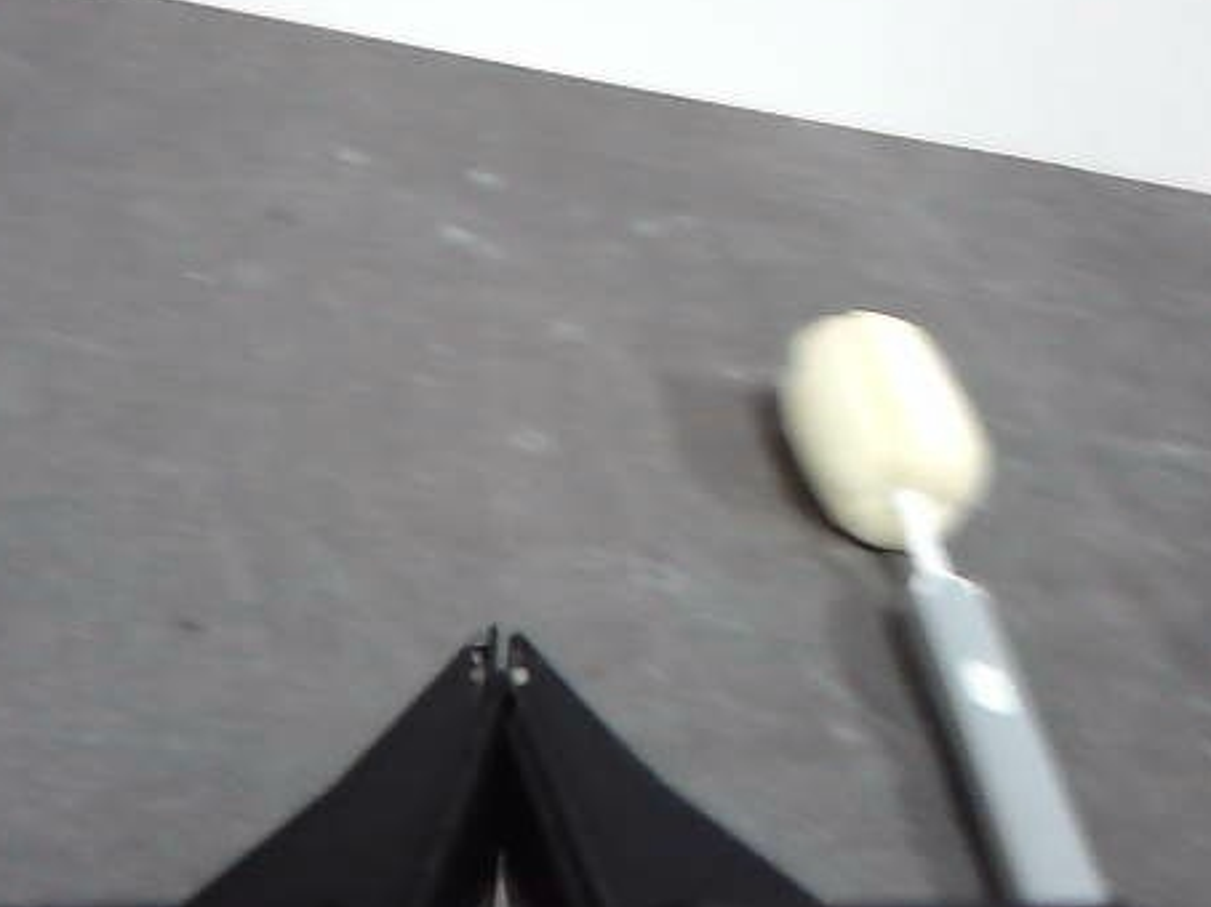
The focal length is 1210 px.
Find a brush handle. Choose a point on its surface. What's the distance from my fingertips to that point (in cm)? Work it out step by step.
Where the fingertips would meet: at (496, 676), depth ≈ 13.3 cm
Brush handle: at (1044, 857), depth ≈ 27.1 cm
Ahead = object depth − fingertip depth = 27.1 − 13.3 = 13.8 cm
Right of the fingertips ≈ 12.2 cm
Down from the fingertips ≈ 6.8 cm
Total distance = √(ahead² + right² + down²) = √(13.8² + 12.2² + 6.8²) = 19.6 cm
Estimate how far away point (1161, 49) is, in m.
0.760
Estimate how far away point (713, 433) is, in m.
0.425
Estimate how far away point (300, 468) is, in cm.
35.6
